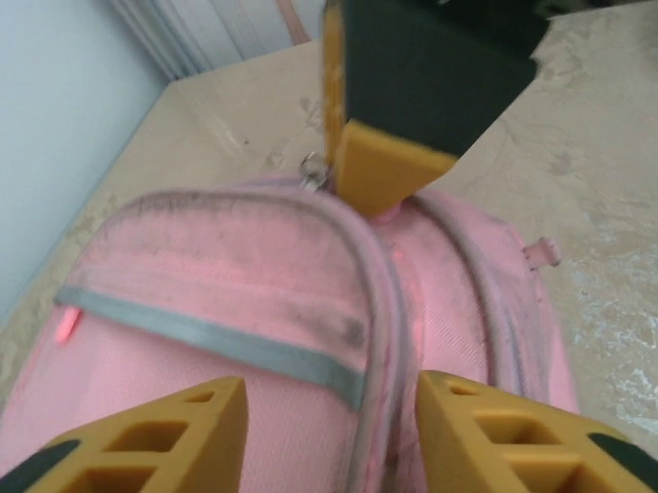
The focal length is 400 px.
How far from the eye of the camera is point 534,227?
0.29 metres

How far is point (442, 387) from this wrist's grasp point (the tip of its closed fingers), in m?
0.03

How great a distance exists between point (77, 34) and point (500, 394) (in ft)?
2.71

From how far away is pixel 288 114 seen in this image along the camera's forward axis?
1.646 ft

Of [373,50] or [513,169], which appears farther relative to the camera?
[513,169]

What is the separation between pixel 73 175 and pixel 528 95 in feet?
2.14

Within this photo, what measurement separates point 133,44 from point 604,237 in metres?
0.84

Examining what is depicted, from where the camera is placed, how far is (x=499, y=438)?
0.07 metres

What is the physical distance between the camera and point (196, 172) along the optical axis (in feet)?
1.65

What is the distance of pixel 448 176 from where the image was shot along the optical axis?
343 millimetres

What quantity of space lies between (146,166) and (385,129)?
0.53m

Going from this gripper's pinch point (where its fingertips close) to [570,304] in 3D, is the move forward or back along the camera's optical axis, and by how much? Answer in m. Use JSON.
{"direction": "forward", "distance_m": 0.153}

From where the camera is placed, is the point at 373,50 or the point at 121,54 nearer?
the point at 373,50

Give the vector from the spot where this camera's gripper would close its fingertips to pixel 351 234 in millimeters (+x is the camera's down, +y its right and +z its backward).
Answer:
(-38, 6, -39)

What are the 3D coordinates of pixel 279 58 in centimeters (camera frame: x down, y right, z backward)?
(-29.0, -7.2, -61.6)

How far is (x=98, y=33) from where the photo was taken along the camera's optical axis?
2.287 ft

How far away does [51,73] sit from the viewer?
616 millimetres

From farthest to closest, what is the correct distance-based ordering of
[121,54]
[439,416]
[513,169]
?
[121,54] → [513,169] → [439,416]

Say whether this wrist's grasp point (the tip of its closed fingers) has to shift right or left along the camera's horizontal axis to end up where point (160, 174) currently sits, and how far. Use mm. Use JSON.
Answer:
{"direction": "left", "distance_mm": 221}

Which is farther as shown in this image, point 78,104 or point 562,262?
point 78,104

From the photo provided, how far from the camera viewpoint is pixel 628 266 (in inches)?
9.69

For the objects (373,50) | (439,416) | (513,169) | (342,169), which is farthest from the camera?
(513,169)

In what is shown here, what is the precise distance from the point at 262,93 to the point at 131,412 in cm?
54.9

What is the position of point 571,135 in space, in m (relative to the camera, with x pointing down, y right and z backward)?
(-0.089, 0.197, -0.320)

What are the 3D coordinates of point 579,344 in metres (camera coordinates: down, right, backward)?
(0.057, 0.147, -0.232)

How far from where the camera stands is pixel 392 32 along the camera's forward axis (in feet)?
0.32
